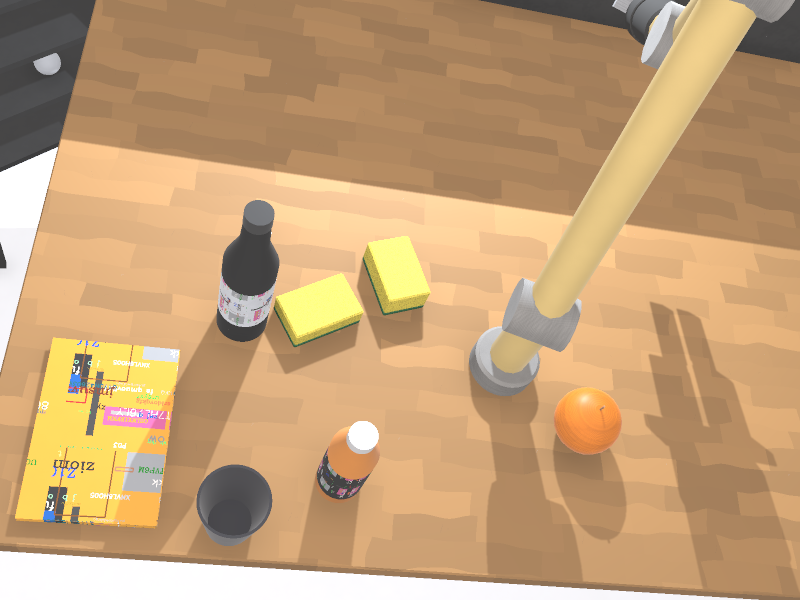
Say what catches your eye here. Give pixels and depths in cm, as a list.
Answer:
- book [100, 435]: 94.2 cm
- bottle [348, 462]: 87.9 cm

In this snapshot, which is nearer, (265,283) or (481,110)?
(265,283)

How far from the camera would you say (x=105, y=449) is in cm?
93.7

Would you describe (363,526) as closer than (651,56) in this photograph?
No

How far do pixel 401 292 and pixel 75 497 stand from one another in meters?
0.43

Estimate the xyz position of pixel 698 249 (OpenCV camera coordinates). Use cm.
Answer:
(43.3, -7.3, 127.6)

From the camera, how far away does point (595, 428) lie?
101.8cm

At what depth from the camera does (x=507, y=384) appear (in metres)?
1.06

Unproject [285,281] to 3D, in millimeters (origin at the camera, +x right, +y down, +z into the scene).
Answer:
(-142, -23, 1094)

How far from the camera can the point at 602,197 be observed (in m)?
0.85

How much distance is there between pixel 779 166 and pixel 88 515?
3.719 feet

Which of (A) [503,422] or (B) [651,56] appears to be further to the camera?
(A) [503,422]

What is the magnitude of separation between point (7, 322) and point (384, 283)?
1.13m

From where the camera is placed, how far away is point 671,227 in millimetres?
1284

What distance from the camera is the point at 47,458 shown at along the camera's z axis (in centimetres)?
91.9

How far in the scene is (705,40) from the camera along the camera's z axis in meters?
0.73

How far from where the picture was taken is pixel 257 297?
0.95 meters

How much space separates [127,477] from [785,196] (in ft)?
3.45
